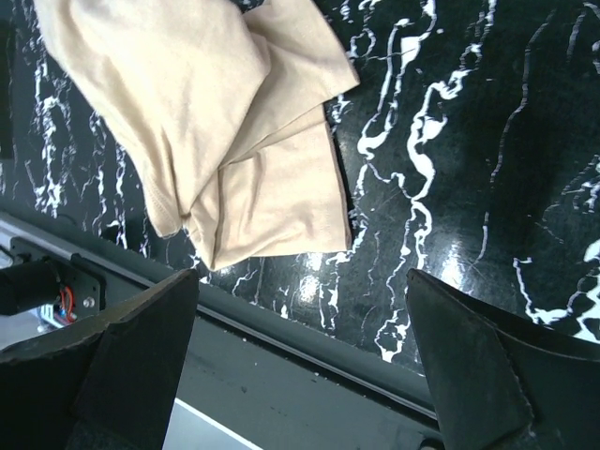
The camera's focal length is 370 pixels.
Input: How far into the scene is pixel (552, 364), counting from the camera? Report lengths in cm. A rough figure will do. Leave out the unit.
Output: 6
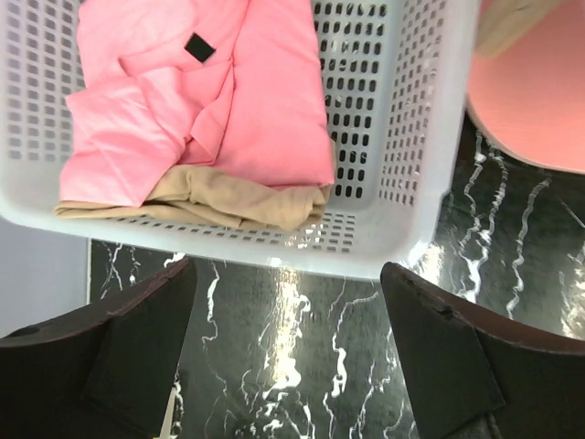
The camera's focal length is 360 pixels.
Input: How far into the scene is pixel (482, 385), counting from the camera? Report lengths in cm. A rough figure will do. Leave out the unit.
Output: 7
